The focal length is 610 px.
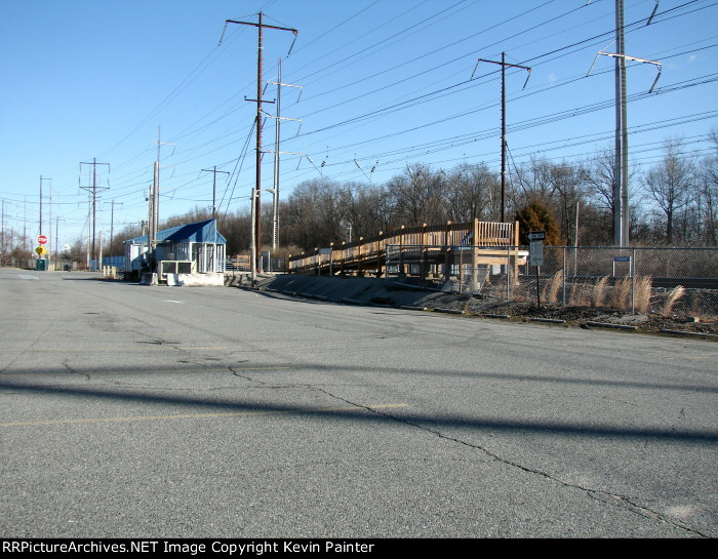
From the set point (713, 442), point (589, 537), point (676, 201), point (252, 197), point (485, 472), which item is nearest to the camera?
point (589, 537)

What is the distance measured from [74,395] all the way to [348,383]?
11.5 ft

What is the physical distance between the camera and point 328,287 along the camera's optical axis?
32719mm

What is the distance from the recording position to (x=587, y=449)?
557 centimetres

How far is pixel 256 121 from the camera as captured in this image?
1756 inches

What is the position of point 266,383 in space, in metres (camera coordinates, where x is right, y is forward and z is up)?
(-1.30, 8.55, -1.45)

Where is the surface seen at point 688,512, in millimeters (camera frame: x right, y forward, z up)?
(2261, 4191, -1596)

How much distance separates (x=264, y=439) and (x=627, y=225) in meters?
26.8

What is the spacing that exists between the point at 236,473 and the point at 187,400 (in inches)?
111

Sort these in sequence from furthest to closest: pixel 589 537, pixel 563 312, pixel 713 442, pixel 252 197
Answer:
pixel 252 197, pixel 563 312, pixel 713 442, pixel 589 537

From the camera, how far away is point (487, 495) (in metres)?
4.41

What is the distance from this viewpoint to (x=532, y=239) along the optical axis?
65.6 ft

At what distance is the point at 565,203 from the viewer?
67125mm

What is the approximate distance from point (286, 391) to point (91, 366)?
3659 millimetres

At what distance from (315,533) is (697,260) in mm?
30503

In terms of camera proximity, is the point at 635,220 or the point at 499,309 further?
the point at 635,220

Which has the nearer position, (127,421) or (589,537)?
(589,537)

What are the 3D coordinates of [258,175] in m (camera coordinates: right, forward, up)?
(-7.24, 44.25, 7.50)

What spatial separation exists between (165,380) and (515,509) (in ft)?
19.2

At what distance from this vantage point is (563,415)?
6.81 m

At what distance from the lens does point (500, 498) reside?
4.36 m

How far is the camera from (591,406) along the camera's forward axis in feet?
24.1

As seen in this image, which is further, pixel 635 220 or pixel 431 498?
pixel 635 220
